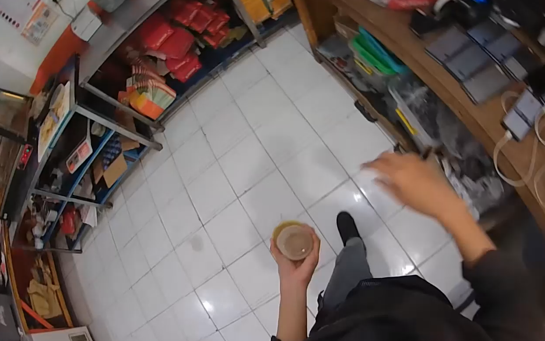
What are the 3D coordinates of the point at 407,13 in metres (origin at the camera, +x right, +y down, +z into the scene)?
(0.414, -0.528, 0.697)

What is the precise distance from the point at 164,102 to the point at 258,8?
94.0 cm

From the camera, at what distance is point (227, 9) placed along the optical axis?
1871 mm

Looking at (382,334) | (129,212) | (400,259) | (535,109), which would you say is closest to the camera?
(382,334)

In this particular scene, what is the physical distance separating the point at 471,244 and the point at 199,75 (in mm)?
2065

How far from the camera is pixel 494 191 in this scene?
840 mm

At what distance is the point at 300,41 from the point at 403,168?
1753 mm

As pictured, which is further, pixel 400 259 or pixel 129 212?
pixel 129 212

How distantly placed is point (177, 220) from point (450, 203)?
178.8 cm

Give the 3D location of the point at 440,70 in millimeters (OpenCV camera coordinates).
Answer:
(456, -292, 615)

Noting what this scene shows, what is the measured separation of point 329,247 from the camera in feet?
4.512

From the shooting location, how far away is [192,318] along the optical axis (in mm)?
1593

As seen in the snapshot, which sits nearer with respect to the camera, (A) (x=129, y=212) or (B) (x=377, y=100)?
(B) (x=377, y=100)

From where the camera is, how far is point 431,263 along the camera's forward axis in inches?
47.68

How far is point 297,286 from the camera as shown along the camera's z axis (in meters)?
0.439

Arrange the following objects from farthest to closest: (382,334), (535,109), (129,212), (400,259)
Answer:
(129,212) > (400,259) > (535,109) > (382,334)

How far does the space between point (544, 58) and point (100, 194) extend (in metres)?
2.899

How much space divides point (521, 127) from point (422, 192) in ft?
1.698

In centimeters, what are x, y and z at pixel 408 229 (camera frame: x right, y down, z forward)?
(71.9, 31.6, 128.2)

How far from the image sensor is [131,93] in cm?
181.3

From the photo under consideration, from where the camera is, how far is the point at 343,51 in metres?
1.495

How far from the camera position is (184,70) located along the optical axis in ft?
5.930
